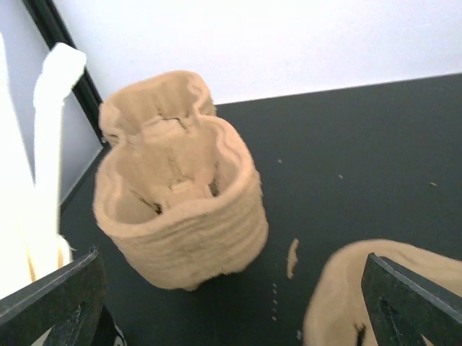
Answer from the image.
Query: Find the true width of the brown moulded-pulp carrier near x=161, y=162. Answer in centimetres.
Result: Roughly 10.4cm
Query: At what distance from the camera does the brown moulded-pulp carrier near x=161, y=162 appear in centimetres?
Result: Roughly 23.0cm
